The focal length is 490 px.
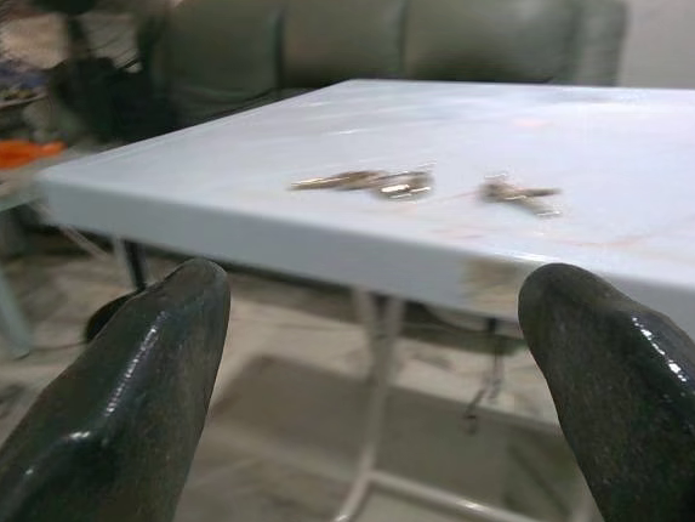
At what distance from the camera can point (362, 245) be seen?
0.313 metres

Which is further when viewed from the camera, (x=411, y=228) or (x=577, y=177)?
(x=577, y=177)

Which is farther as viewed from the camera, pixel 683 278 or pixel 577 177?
pixel 577 177

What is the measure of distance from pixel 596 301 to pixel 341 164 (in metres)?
0.385

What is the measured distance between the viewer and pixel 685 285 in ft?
0.820

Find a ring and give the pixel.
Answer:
(364, 182)

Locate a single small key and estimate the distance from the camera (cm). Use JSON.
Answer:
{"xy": [518, 193], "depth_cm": 36.1}

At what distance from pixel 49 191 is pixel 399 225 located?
300 mm

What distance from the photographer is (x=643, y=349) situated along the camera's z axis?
0.067 m

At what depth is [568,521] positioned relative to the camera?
88.6cm

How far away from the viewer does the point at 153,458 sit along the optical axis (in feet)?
0.207

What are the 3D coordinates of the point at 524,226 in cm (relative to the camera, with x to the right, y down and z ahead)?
(11.4, -2.3, 31.6)

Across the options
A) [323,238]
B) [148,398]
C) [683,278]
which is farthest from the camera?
[323,238]

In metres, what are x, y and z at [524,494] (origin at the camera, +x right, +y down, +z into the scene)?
(0.340, 0.448, 0.941)

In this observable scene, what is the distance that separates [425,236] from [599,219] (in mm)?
124

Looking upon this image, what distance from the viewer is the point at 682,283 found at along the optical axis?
251 millimetres

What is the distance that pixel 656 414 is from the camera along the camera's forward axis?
0.063m

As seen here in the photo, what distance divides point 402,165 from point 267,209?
0.512ft

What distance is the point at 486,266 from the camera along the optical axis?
28.5cm
